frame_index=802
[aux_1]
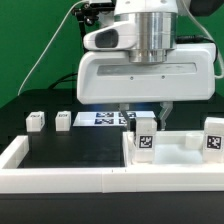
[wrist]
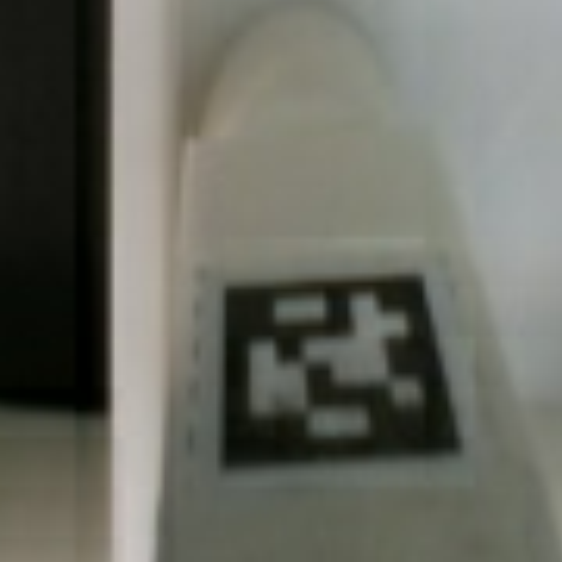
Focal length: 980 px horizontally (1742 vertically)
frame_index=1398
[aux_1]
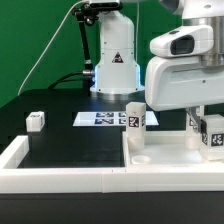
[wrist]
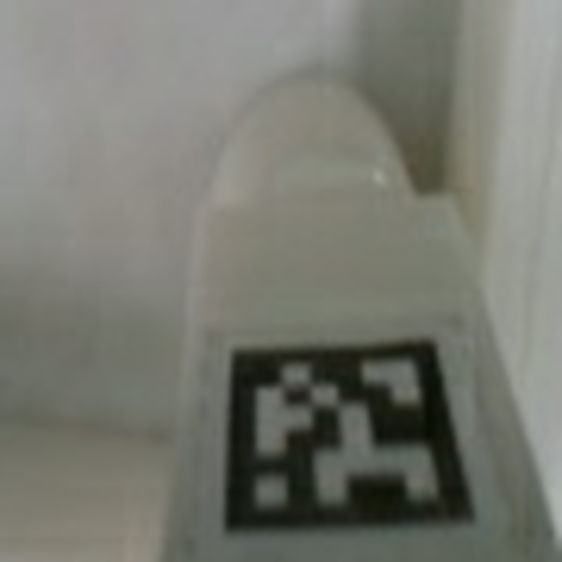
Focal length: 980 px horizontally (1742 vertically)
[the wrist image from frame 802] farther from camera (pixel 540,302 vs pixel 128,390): pixel 540,302
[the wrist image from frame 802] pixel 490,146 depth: 149 mm
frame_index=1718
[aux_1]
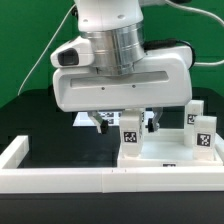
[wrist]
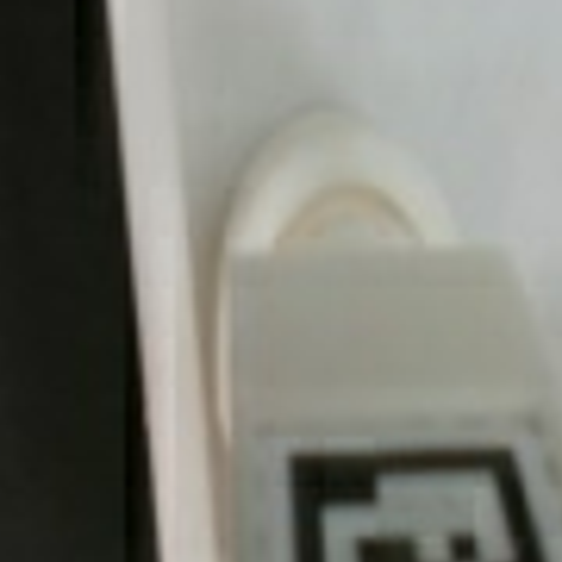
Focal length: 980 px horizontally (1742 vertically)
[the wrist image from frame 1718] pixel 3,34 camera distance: 147 mm
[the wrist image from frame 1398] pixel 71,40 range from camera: 145 mm
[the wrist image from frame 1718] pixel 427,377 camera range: 93 mm
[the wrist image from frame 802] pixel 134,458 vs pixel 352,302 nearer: pixel 352,302
